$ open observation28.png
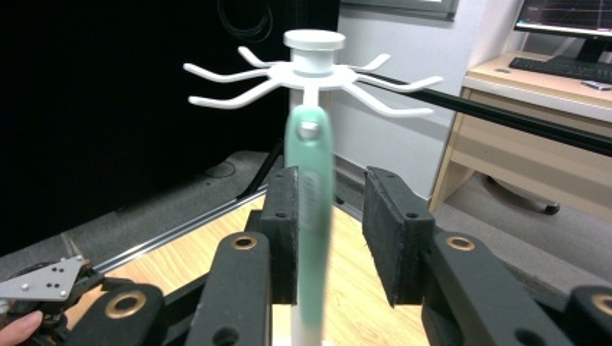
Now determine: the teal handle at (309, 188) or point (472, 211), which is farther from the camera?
Point (472, 211).
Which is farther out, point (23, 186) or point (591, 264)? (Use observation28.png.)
Point (591, 264).
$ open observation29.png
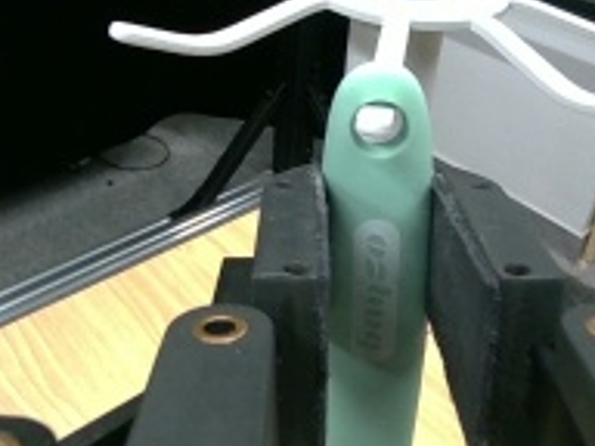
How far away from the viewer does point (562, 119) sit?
About 1.5 m.
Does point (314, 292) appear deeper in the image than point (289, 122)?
No.
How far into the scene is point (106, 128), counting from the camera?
About 1.7 m.
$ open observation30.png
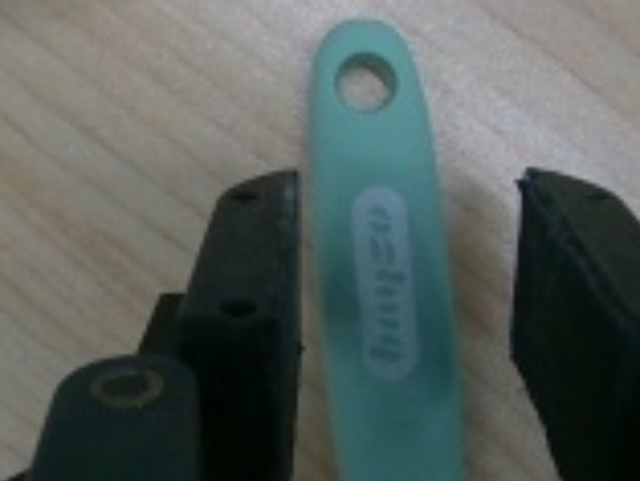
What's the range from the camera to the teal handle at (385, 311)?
About 0.1 m.
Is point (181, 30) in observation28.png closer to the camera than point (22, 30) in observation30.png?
No.
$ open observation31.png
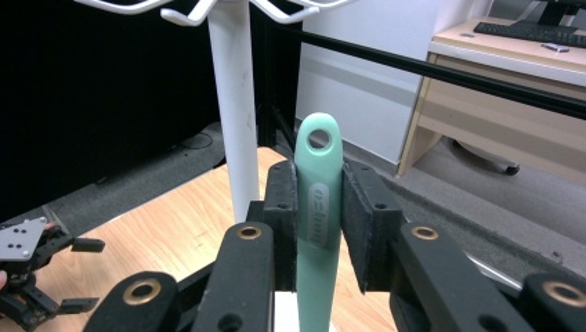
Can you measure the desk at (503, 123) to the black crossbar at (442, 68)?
About 0.5 m.
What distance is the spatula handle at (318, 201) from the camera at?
About 0.1 m.
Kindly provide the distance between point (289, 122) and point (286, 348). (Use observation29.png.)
About 1.6 m.
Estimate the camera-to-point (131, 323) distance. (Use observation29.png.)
About 0.6 m.
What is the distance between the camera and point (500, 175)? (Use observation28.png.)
About 1.4 m.
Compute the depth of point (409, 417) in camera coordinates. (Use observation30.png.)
About 0.1 m.
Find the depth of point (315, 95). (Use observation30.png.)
About 0.1 m.
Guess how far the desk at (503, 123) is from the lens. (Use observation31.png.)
About 1.2 m.
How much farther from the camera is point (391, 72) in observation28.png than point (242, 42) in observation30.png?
1.4 m.
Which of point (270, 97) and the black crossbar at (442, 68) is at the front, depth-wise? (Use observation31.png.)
The black crossbar at (442, 68).
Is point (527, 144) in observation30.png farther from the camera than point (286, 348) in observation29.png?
Yes.
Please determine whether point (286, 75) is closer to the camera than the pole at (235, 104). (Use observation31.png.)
No.
